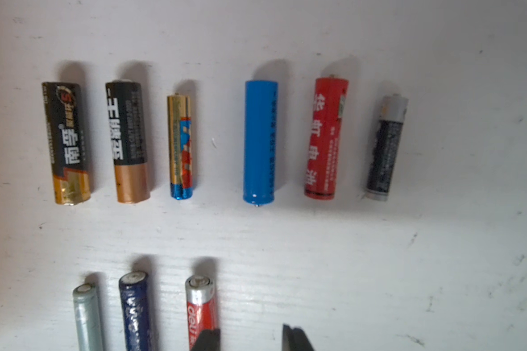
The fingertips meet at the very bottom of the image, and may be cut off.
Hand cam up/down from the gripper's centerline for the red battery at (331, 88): up
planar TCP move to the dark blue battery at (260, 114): 5 millimetres to the right, then 54 millimetres up
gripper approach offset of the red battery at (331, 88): 58 millimetres
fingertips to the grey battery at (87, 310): 89 millimetres
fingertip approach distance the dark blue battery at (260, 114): 56 millimetres
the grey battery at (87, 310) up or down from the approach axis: down
